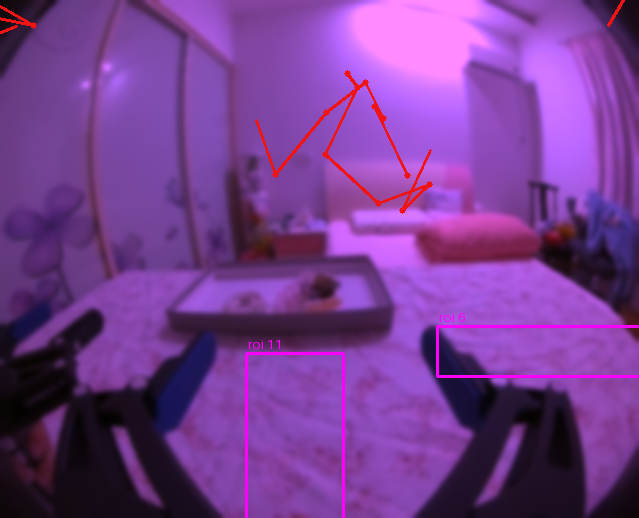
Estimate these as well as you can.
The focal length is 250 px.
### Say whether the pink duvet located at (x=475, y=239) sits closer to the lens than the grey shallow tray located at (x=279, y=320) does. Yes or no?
No

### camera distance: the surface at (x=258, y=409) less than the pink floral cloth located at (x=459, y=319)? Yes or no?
Yes

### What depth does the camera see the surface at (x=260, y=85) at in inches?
76.5

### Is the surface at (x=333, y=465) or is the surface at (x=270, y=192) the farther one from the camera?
surface at (x=270, y=192)

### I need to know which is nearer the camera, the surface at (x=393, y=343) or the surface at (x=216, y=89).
surface at (x=393, y=343)

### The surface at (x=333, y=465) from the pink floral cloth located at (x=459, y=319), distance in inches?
10.2

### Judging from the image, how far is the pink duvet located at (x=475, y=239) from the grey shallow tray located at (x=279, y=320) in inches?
44.7

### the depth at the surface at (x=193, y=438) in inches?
6.0

